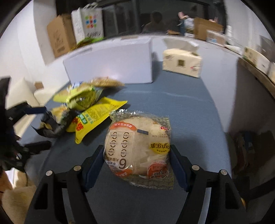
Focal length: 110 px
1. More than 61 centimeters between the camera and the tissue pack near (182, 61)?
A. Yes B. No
B
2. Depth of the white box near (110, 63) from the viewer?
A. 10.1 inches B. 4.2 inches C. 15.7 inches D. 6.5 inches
A
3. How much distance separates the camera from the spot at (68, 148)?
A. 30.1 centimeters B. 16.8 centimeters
B
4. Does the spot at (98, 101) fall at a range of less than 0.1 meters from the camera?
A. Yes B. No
B
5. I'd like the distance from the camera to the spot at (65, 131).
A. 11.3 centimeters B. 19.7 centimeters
B
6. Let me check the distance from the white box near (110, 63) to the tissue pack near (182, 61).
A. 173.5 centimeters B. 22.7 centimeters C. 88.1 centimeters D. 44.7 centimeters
B
